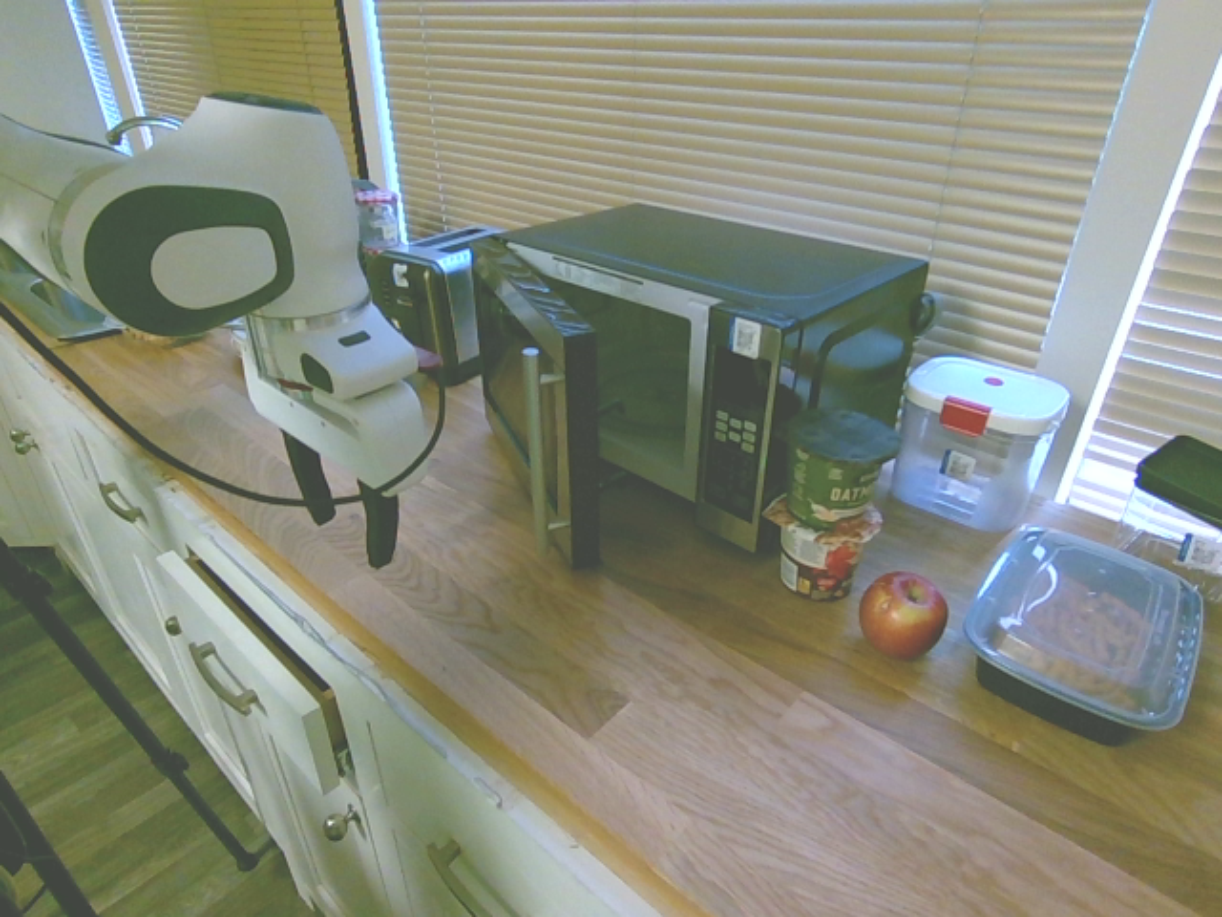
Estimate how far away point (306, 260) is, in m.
0.49
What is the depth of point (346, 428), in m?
0.54
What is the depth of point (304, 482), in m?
0.65
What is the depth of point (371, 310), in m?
0.55
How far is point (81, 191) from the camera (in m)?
0.41
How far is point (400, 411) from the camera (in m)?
0.52
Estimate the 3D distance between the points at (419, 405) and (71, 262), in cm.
21.2
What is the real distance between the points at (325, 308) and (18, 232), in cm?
17.5
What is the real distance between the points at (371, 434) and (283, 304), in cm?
10.1
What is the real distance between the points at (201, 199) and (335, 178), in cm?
9.0
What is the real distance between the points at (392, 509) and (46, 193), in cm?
29.4
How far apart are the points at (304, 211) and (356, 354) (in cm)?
9.3
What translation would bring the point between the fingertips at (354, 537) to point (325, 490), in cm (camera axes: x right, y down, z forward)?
-2.8, -4.1, 0.9
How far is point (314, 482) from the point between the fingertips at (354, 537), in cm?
5.8
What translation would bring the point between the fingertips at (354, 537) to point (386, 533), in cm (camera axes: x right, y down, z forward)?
4.1, -0.8, -4.4
